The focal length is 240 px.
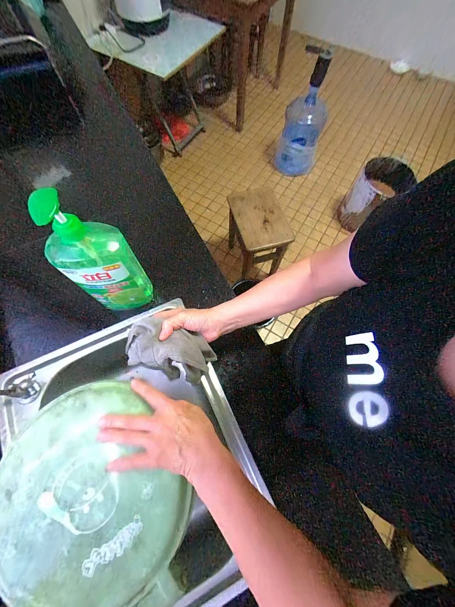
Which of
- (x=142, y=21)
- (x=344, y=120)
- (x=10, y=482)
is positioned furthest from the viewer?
(x=344, y=120)

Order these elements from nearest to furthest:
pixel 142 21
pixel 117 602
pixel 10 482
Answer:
pixel 117 602 → pixel 10 482 → pixel 142 21

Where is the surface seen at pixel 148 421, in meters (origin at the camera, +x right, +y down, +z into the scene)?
(-0.101, 0.151, 0.303)

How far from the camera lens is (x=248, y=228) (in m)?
1.023

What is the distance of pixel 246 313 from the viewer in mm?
392

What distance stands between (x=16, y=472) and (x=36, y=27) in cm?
126.4

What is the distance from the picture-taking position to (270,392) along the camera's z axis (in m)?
0.479

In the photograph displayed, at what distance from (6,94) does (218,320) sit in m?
0.942

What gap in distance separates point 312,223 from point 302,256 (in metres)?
0.245

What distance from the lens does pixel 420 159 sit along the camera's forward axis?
5.374 ft

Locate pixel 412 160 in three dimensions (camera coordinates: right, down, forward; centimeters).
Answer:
(129.2, -99.9, 165.2)

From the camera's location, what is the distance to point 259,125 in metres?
1.658

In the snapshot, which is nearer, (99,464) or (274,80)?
(99,464)

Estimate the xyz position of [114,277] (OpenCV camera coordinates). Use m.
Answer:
(-0.194, -0.044, 0.407)

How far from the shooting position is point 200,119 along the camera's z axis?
1.762 metres

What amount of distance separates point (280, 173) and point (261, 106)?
62.4 cm

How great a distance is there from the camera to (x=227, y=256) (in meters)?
1.461

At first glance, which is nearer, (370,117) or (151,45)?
(151,45)

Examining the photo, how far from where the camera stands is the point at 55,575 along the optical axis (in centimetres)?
26.7

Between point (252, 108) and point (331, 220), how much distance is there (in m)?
1.047

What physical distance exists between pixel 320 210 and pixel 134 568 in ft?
5.504

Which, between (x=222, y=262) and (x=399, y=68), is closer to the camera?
(x=222, y=262)

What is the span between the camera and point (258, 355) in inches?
19.88
